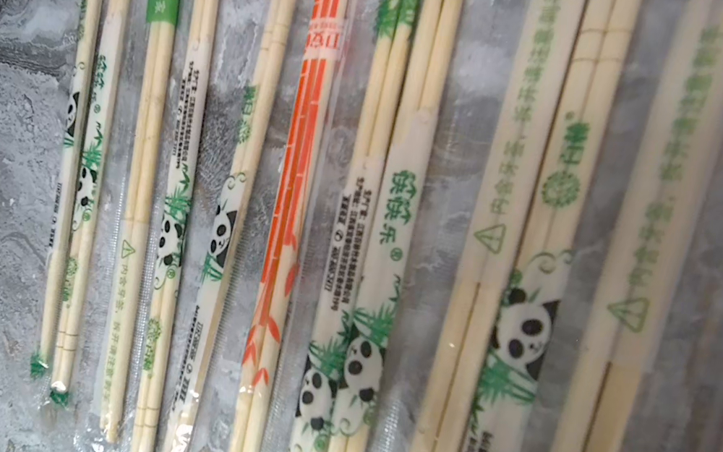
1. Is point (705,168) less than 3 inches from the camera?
No
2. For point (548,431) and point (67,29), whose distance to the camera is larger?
point (67,29)
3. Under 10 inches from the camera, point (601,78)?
Yes
